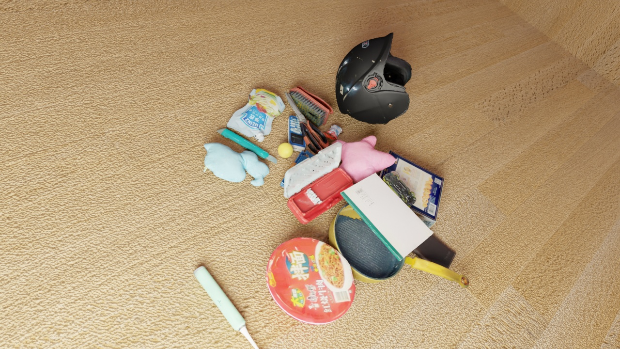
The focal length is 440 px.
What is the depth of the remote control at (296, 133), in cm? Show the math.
Edges: (289, 115), (299, 151)
True span across the line of sight ~ 10.4 cm
Span in pixels = sqrt((299 - 289)**2 + (151 - 115)**2) = 37 px
Distance from the camera = focal length * true span / span in pixels = 440 * 10.4 / 37 = 123.7 cm
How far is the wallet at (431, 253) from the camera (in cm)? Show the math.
Edges: (421, 243), (449, 268)
True span across the line of sight ~ 9.5 cm
Span in pixels = sqrt((449 - 421)**2 + (268 - 243)**2) = 38 px
Distance from the camera = focal length * true span / span in pixels = 440 * 9.5 / 38 = 110.0 cm
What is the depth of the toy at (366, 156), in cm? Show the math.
Edges: (350, 176), (392, 155)
True span across the line of sight ~ 12.8 cm
Span in pixels = sqrt((392 - 350)**2 + (176 - 155)**2) = 47 px
Distance from the camera = focal length * true span / span in pixels = 440 * 12.8 / 47 = 119.8 cm
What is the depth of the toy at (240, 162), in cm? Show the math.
Edges: (204, 157), (268, 173)
True span across the line of sight ~ 16.0 cm
Span in pixels = sqrt((268 - 204)**2 + (173 - 157)**2) = 66 px
Distance from the camera = focal length * true span / span in pixels = 440 * 16.0 / 66 = 106.7 cm
